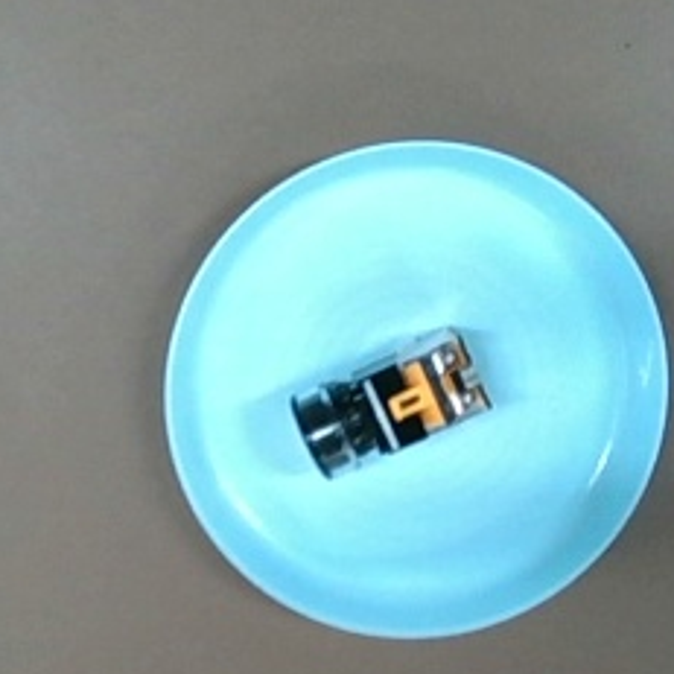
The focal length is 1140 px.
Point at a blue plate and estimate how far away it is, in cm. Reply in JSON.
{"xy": [389, 243], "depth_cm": 42.1}
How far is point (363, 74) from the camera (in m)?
0.414
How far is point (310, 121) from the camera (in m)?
0.417
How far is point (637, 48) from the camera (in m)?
0.412
